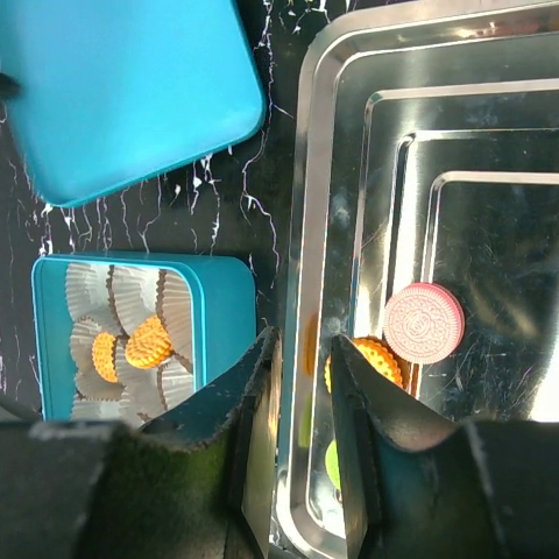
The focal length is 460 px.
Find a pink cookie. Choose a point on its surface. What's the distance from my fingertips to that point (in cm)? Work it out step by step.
Where the fingertips would meet: at (301, 344), depth ≈ 14.9 cm
Pink cookie: at (425, 323), depth ≈ 25.4 cm
Ahead = object depth - fingertip depth = 25.4 - 14.9 = 10.5 cm
Right of the fingertips ≈ 6.8 cm
Down from the fingertips ≈ 0.2 cm
Straight-line distance = √(ahead² + right² + down²) = √(10.5² + 6.8² + 0.2²) = 12.5 cm
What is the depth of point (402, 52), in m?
0.25
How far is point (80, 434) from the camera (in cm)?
3.5
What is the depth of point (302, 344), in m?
0.30
